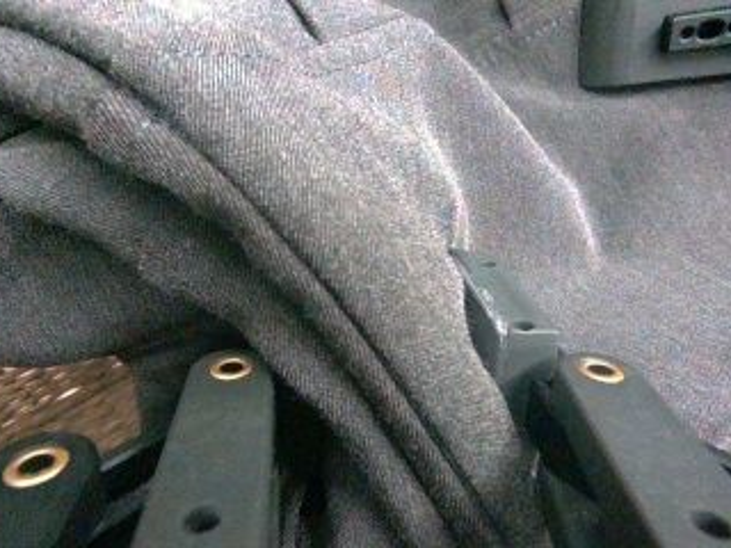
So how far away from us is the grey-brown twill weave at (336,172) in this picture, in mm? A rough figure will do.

The z-distance from the camera to the grey-brown twill weave at (336,172) is 70 mm.

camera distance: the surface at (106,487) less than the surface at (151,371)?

yes

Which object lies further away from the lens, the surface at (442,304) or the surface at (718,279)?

Of the surface at (442,304) and the surface at (718,279), the camera is farther from the surface at (718,279).

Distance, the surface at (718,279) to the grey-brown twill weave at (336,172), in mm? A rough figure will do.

Measured point to point, the surface at (718,279) and the grey-brown twill weave at (336,172) are 101 mm apart.

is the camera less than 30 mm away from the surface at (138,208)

no

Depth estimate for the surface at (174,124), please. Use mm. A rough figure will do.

In this image, the depth of the surface at (174,124) is roughly 66 mm.

